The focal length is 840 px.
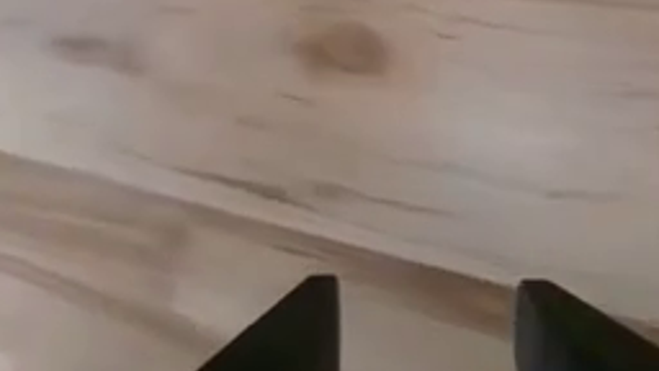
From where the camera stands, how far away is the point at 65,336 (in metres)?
0.359

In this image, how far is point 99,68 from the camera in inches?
13.84

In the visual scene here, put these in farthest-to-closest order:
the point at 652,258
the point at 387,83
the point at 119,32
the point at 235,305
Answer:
the point at 119,32 → the point at 235,305 → the point at 387,83 → the point at 652,258

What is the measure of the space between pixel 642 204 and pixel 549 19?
6.3 cm

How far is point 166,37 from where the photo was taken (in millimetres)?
332

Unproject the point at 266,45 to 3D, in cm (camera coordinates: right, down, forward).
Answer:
(-2.3, -5.2, 30.7)

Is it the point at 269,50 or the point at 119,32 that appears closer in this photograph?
the point at 269,50

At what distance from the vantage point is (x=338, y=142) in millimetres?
290

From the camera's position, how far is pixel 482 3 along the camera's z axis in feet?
0.864

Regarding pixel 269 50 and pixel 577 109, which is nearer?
pixel 577 109

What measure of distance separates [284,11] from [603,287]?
14.7 centimetres

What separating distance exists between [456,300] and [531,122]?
61 millimetres

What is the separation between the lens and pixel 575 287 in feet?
0.809

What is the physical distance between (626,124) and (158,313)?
0.192 metres

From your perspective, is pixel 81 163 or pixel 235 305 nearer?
pixel 235 305

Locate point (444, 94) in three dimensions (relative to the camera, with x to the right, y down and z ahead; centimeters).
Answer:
(3.7, -3.0, 27.0)

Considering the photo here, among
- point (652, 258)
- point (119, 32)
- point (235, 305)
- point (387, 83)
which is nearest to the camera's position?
point (652, 258)

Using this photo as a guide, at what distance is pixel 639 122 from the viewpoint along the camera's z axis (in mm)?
237

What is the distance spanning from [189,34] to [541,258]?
16.2cm

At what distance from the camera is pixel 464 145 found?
0.266 metres

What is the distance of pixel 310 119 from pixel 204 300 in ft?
0.267

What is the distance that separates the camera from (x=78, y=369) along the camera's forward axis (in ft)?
1.163

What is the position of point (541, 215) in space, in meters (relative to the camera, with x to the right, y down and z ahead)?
(0.065, 0.009, 0.252)
